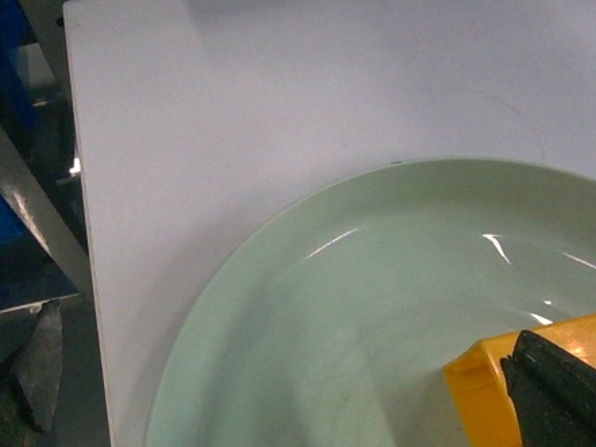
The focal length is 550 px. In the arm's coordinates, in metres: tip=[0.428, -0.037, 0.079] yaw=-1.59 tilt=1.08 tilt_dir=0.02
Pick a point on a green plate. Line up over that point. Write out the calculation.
Green plate: at (326, 349)
Spot straight below the gripper: (280, 429)
Offset right in the image ≈ 0.016 m
Offset up in the image ≈ 0.022 m
Image right, in the arm's axes = (cos(yaw), sin(yaw)) = (cos(-1.59), sin(-1.59)) = (-0.019, -1.000)
Image up, in the arm's axes = (-sin(yaw), cos(yaw)) = (1.000, -0.019)
Move = offset right · image right + offset up · image up = 0.016 · (-0.019, -1.000) + 0.022 · (1.000, -0.019) = (0.022, -0.016) m
Goal = tip + move = (0.428, -0.037) + (0.022, -0.016) = (0.450, -0.053) m
Distance to move = √(0.022² + (-0.016)²) = 0.027 m
Lined up before the move (within 0.02 m)? 0.027 ≥ 0.02, so no
